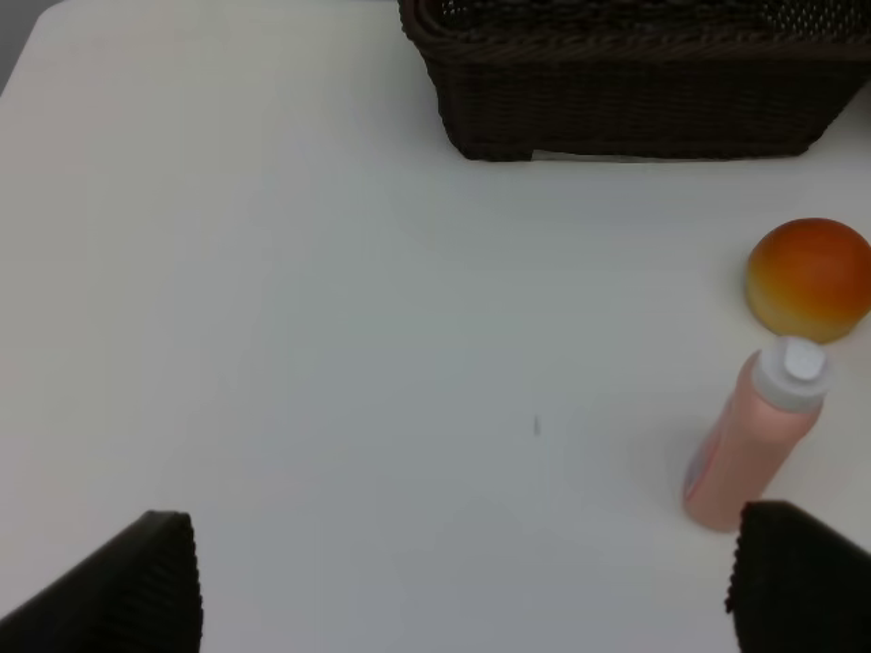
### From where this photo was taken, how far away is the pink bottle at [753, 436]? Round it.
32 centimetres.

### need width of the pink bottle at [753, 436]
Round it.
It's about 3 centimetres across.

